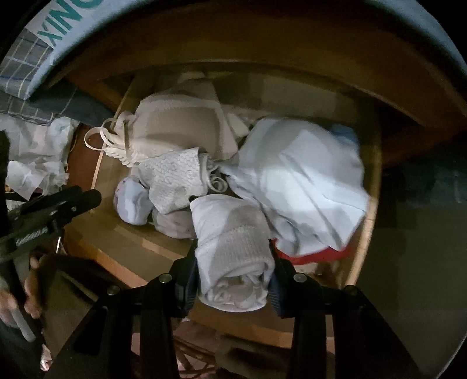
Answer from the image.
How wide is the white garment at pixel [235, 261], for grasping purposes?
About 0.042 m.
